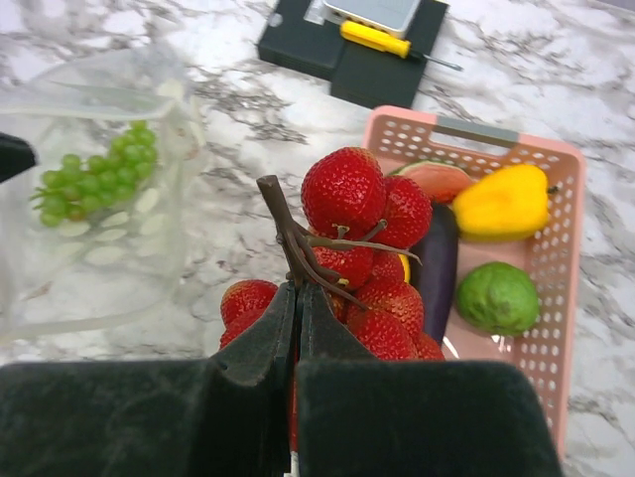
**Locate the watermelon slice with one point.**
(438, 178)

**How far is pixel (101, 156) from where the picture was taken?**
It's 420mm away.

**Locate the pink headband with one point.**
There isn't a pink headband in this view.

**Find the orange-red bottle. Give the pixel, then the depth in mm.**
I can't find the orange-red bottle in this picture.

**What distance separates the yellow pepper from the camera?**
Depth: 374mm.

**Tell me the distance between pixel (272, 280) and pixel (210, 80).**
They're about 262mm apart.

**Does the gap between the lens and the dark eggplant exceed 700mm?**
No.

